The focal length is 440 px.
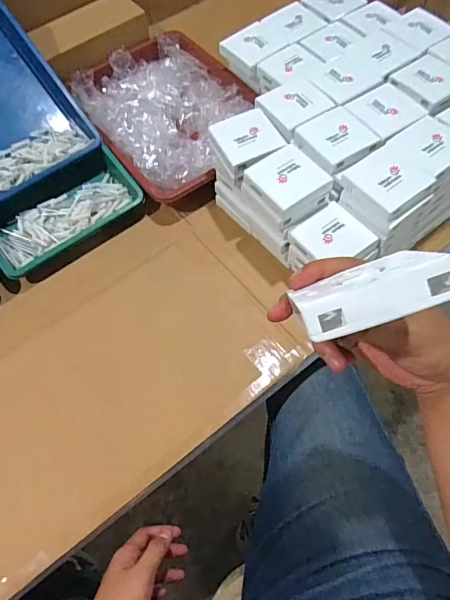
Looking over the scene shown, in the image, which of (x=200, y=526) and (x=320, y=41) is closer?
(x=320, y=41)

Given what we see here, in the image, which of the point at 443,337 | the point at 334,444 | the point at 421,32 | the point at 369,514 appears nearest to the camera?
the point at 443,337

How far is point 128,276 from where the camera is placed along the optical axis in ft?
2.190

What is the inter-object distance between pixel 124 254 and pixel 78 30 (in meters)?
0.440

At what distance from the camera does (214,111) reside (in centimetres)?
77.8

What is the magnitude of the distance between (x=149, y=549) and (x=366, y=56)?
752 mm

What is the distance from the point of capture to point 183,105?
2.586 ft

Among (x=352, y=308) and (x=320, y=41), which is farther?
(x=320, y=41)

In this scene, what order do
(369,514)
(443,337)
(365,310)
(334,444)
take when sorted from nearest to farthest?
(365,310), (443,337), (369,514), (334,444)

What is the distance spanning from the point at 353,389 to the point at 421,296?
0.402m

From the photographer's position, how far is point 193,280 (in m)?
0.655

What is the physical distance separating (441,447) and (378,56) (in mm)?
600

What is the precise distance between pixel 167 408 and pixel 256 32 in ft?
2.091

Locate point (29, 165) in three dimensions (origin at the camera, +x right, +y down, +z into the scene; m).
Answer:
(-0.307, -0.212, 0.691)

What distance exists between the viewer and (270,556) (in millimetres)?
470

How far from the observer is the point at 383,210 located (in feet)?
1.799

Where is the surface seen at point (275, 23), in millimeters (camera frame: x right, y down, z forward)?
(87, -479, 759)

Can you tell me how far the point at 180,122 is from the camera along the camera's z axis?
0.782 metres

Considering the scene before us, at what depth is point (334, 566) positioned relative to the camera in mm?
437

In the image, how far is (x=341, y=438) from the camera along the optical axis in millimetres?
535

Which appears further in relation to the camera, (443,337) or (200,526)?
(200,526)

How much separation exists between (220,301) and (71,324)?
0.216 m

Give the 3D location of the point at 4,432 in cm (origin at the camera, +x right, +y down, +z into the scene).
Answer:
(-28.2, 17.0, 56.2)
